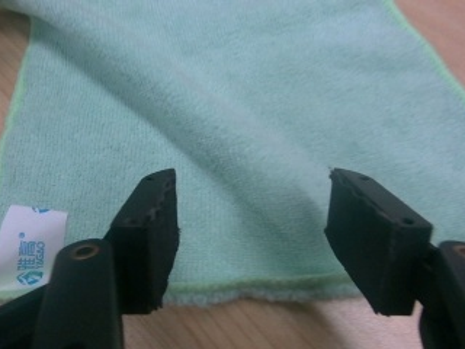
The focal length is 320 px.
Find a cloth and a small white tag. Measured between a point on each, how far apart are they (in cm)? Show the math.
Cloth: pixel (250, 93), depth ≈ 16.5 cm
Small white tag: pixel (32, 229), depth ≈ 14.3 cm
Gap in the image plane ≈ 12.1 cm
Depth gap = 16.5 − 14.3 = 2.2 cm
Distance = √(gap in the image plane² + depth gap²) = √(12.1² + 2.2²) = 12.3 cm
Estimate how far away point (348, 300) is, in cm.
12.1
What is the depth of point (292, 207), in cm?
13.7
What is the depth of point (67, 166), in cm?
15.5
